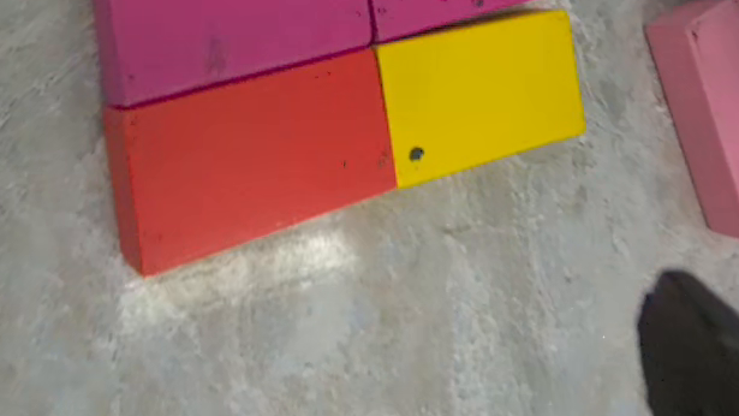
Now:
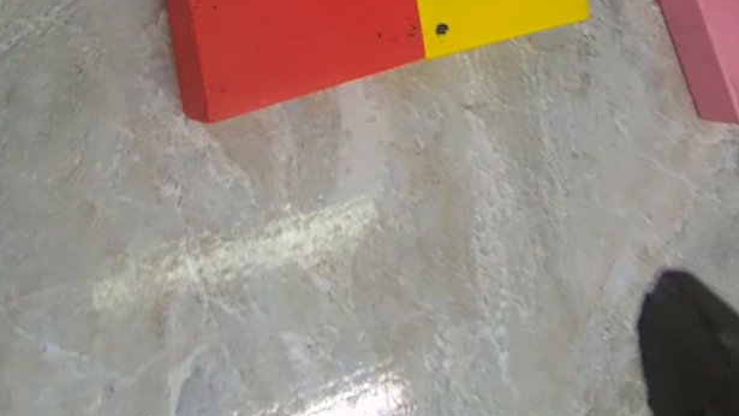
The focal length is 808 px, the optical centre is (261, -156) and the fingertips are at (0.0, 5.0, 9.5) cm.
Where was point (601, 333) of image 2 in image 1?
out of view
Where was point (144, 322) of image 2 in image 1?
out of view
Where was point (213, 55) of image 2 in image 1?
[152, 197]
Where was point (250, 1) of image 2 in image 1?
[197, 131]
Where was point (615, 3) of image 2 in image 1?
[616, 105]
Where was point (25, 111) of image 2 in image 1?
out of view
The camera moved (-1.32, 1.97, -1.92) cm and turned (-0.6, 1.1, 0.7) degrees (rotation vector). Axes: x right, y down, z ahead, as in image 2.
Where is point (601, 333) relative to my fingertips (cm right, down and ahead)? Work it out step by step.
Same point in image 1: out of view, so can't triangulate
Depth ≈ 22.8 cm
Right of the camera ≈ 9.6 cm
Down from the camera ≈ 12.9 cm
Offset = (right, down, depth) - fingertips = (9.6, 12.9, 22.8) - (0.0, 5.0, 9.5) = (9.6, 7.9, 13.3) cm
Between the fingers? no
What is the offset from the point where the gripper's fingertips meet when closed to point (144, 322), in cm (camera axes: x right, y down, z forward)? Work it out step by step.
Same point in image 1: out of view, so can't triangulate
Depth ≈ 17.4 cm
Right of the camera ≈ -2.5 cm
Down from the camera ≈ 9.6 cm
Offset = (right, down, depth) - fingertips = (-2.5, 9.6, 17.4) - (0.0, 5.0, 9.5) = (-2.5, 4.6, 7.9) cm
Between the fingers? no
